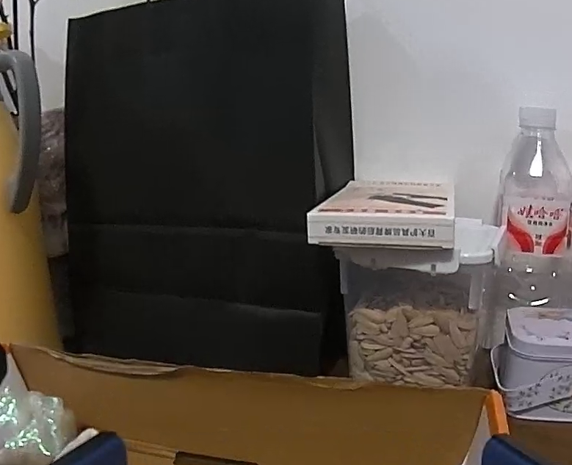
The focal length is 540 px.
1. Is a cardboard box visible? Yes or no?
yes
2. depth from camera for the spot at column 239, row 345
Measure in centimetres.
45.3 centimeters
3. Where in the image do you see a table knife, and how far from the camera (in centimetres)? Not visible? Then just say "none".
none
